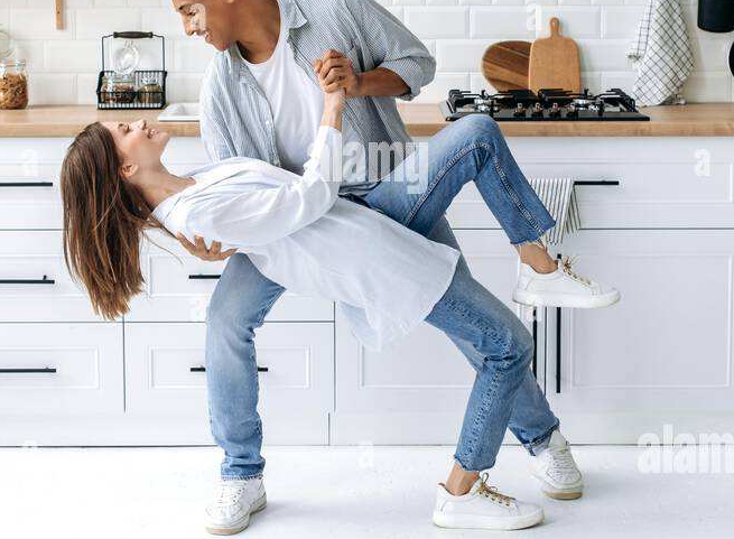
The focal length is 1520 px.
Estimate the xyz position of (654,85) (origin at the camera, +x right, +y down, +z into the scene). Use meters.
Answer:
(0.84, -0.54, 4.43)

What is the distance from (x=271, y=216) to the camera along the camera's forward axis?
3.07 m

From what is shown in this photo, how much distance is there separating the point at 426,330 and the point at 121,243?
3.70 feet

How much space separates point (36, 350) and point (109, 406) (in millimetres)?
243

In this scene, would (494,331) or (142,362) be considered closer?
(494,331)

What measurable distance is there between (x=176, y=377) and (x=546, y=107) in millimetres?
1214

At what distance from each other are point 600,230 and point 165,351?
46.8 inches

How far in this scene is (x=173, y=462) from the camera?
13.1 feet

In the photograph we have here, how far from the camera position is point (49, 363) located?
405 centimetres

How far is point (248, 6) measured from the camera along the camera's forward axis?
10.7ft

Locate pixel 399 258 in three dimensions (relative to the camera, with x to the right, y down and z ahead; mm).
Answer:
(68, -24, 3189)

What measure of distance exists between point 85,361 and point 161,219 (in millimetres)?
1036

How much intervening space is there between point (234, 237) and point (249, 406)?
542mm

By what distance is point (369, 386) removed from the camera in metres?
4.05

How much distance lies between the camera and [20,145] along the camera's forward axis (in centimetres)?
395

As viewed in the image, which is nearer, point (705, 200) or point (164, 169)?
point (164, 169)

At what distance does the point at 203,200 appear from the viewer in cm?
306

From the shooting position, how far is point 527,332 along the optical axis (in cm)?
334

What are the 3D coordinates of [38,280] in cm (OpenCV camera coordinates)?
(-86, 3, 399)

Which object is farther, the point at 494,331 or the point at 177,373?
the point at 177,373

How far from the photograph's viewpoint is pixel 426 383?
13.3 ft
